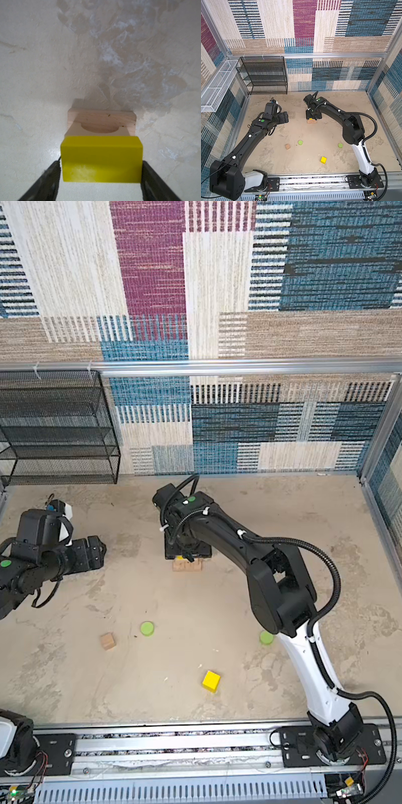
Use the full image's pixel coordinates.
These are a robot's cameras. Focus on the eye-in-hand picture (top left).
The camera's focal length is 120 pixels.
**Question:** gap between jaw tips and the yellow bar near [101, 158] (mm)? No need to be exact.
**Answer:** About 14mm.

